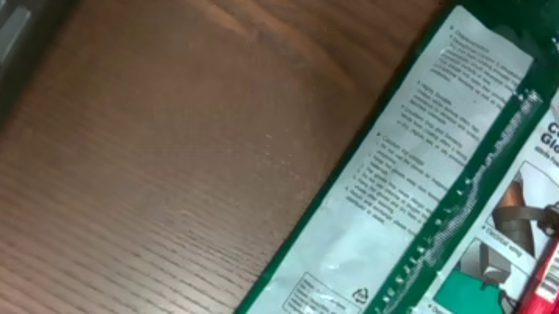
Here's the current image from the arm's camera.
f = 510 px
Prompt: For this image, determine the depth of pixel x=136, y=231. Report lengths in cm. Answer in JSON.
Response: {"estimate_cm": 27.7}

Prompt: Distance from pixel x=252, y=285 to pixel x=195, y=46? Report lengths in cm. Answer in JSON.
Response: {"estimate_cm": 13.0}

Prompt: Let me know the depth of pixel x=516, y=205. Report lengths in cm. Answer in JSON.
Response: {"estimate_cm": 24.5}

